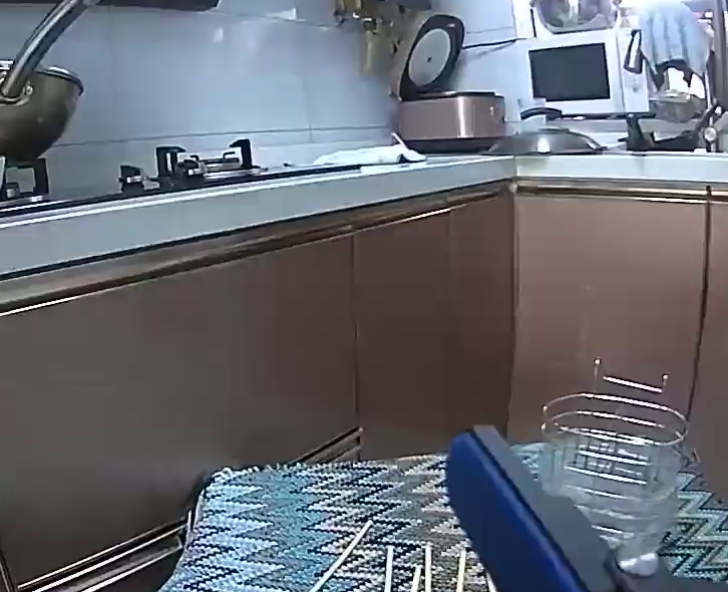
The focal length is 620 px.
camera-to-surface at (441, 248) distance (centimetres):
109.0
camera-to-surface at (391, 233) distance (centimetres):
95.4
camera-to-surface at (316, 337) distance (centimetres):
83.4
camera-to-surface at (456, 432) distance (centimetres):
124.1
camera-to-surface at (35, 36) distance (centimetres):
50.6
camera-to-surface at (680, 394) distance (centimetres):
118.6
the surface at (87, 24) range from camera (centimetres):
104.7
